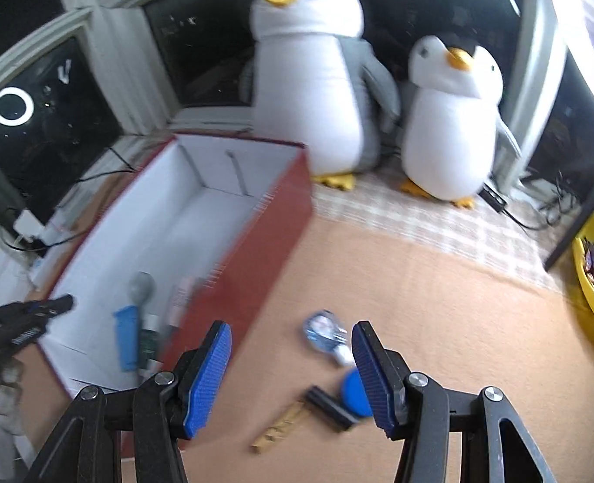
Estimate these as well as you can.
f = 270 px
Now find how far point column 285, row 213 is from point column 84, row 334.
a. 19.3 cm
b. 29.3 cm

b

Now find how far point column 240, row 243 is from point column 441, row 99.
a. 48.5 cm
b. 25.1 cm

b

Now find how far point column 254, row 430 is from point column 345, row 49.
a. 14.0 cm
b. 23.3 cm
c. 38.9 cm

c

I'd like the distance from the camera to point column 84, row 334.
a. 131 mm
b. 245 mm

b

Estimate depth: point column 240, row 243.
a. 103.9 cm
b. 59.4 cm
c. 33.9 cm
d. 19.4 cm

d

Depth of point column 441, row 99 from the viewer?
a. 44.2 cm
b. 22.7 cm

b

